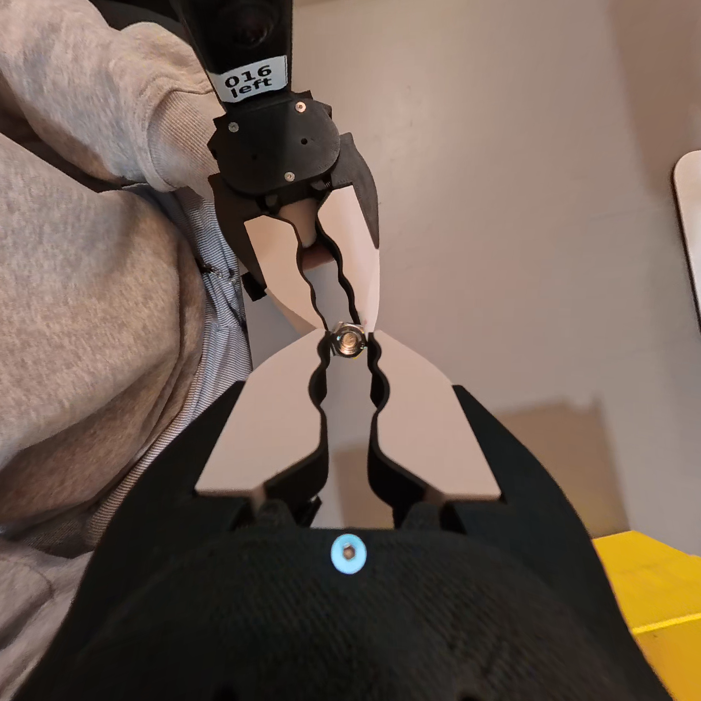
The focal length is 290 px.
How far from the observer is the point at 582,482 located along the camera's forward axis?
30.6 cm

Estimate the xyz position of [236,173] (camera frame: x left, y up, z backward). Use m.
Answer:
(0.065, 0.100, -0.167)

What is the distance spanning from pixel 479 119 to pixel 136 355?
412mm

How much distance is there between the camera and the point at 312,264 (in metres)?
0.229

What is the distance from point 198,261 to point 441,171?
294 mm

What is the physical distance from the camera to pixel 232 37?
0.381 ft

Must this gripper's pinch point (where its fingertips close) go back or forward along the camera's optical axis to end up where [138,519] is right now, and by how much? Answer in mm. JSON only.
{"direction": "back", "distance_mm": 87}

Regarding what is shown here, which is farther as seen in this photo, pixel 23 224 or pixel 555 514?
pixel 23 224

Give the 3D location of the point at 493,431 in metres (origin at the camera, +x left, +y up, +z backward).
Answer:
(-0.039, -0.022, -0.080)

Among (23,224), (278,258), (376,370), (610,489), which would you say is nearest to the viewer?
(376,370)

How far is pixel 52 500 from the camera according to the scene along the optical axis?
24.7 cm

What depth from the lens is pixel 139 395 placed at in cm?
28.2

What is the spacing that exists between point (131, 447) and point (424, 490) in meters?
0.322

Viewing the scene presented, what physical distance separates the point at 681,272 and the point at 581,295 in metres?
0.118

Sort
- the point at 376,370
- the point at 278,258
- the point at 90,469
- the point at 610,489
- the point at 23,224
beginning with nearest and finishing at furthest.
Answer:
the point at 376,370, the point at 278,258, the point at 23,224, the point at 90,469, the point at 610,489

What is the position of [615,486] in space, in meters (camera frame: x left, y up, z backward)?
(-0.278, -0.142, -0.308)

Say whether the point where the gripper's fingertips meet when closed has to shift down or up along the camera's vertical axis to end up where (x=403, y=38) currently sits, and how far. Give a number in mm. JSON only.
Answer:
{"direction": "up", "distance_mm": 325}

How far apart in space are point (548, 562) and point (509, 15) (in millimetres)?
503

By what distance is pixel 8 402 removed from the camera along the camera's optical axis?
0.579ft

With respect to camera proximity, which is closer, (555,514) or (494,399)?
(555,514)

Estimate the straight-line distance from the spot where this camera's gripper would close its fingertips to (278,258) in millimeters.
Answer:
67

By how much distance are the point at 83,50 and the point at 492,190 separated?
0.354m

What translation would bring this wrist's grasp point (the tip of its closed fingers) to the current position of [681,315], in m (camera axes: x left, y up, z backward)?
(-0.360, 0.031, -0.174)

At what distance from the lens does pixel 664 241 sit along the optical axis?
32.2cm

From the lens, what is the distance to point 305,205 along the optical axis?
0.628 feet

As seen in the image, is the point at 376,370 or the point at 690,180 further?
the point at 690,180

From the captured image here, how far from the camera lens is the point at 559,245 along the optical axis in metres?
0.315
